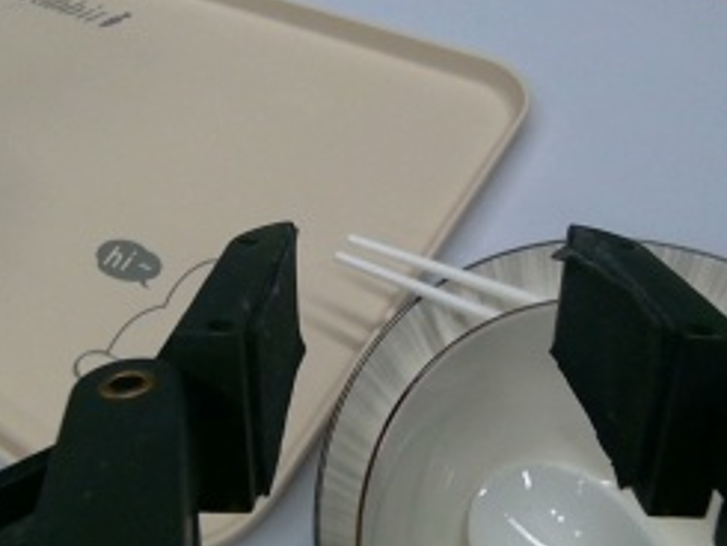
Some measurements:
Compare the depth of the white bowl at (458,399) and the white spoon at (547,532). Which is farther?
The white spoon.
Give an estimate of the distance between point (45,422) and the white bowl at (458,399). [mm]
~152mm.
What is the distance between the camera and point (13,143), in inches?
~12.6in.
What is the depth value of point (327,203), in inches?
~11.1in.
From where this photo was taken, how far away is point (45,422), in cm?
~22.9cm.
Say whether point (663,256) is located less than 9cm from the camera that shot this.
No.
